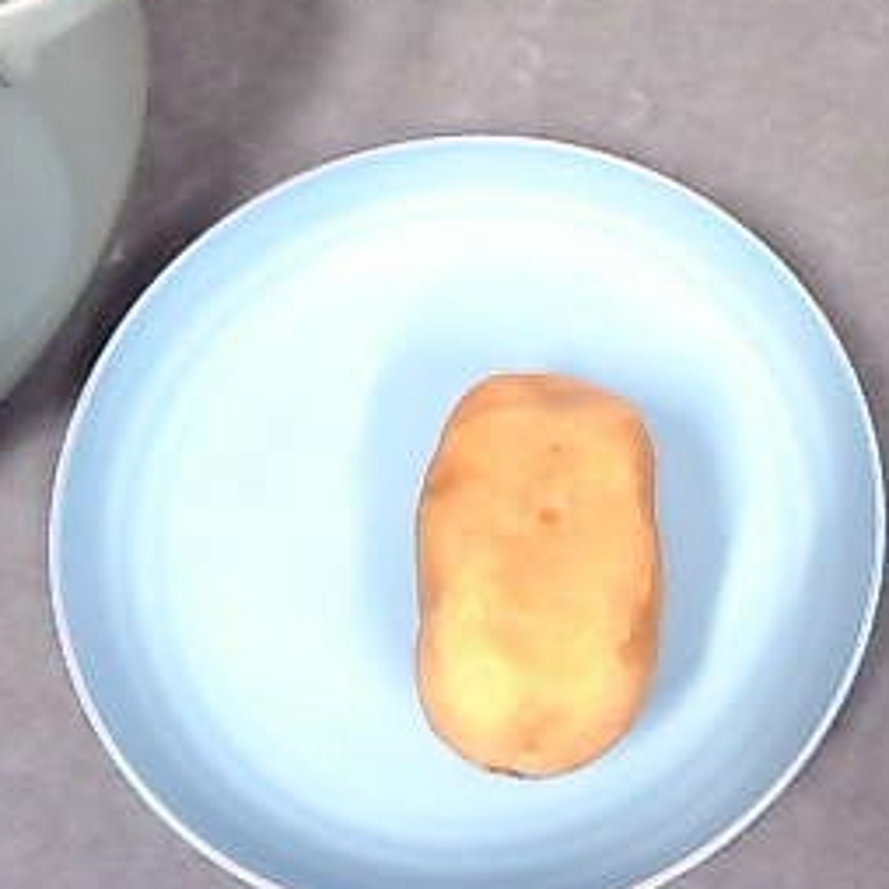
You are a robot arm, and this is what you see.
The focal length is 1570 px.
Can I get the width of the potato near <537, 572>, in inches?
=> 2.1 in
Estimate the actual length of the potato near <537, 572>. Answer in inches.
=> 3.5 in
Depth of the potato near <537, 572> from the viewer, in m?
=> 0.336 m
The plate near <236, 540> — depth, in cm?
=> 40.1 cm
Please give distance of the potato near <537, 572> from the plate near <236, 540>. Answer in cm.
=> 9.7 cm
